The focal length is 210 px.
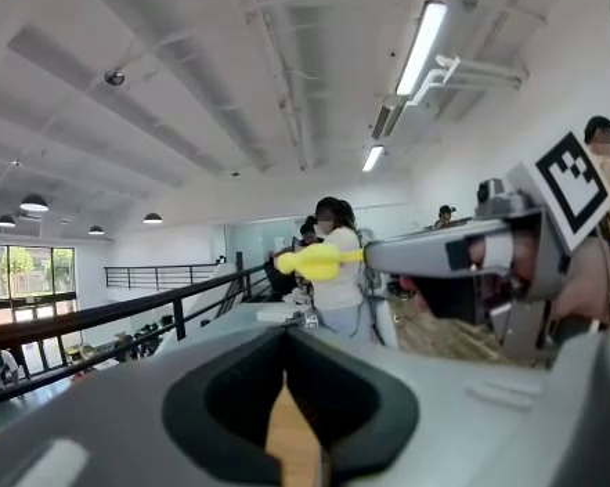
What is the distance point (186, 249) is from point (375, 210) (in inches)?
226.08

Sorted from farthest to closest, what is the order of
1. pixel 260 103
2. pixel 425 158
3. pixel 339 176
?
pixel 339 176
pixel 425 158
pixel 260 103

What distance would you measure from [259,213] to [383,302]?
4.984m

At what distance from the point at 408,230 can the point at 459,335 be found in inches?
144.34

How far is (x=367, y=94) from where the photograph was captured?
290.7cm

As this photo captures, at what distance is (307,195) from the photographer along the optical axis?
225.39 inches

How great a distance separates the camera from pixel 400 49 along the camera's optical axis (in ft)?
6.331

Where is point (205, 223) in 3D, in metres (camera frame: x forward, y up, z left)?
(5.788, 0.573, 2.989)

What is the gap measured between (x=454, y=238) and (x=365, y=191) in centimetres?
588.8

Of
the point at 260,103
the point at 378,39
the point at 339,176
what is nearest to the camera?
the point at 378,39

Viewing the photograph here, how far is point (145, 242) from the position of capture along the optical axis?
5874 millimetres

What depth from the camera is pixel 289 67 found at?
2213 millimetres

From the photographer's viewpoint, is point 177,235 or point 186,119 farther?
point 177,235

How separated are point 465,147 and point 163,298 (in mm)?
4962

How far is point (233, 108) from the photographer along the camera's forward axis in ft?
9.944

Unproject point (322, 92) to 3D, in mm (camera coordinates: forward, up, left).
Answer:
(2816, 2387, -343)

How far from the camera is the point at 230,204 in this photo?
5807mm

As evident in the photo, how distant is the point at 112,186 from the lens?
14.457ft

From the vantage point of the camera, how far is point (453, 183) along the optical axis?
3.816 m

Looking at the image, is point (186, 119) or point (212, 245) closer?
point (186, 119)

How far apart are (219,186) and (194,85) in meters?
3.721

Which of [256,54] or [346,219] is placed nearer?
[346,219]

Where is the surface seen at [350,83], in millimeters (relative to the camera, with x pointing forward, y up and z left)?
(2648, 2413, -765)
